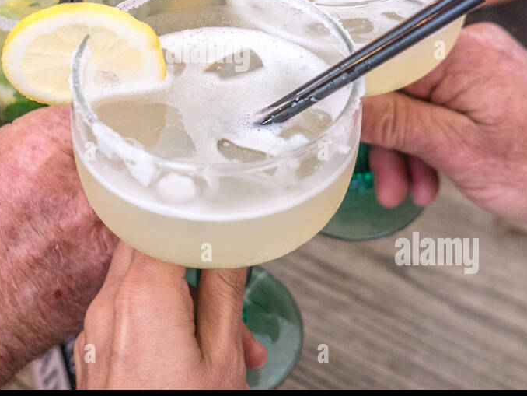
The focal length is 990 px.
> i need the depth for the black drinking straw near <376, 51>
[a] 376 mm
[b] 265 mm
[a]
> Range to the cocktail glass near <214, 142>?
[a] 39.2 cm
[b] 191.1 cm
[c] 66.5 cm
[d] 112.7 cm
[a]
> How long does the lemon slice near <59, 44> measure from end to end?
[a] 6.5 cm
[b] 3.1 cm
[a]
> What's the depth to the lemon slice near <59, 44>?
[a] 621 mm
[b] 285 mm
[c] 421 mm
[c]
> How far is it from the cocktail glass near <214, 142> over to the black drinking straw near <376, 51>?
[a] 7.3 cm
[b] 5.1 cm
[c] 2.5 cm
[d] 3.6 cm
[a]
